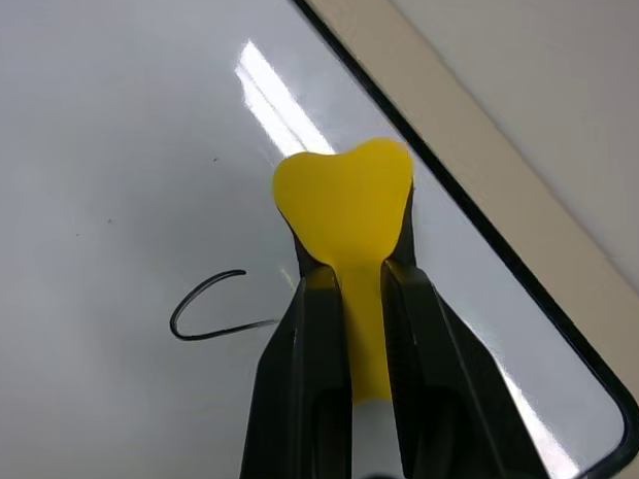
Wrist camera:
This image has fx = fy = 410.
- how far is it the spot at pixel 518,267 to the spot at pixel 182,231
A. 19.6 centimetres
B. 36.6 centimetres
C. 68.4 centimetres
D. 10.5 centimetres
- D
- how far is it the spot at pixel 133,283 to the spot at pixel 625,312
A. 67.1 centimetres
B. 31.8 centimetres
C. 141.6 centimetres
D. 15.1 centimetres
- D
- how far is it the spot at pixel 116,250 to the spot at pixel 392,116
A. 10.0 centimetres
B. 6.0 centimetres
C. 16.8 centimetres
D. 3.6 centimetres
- A
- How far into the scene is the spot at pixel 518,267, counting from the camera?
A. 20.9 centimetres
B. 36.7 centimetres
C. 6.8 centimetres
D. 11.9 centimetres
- D
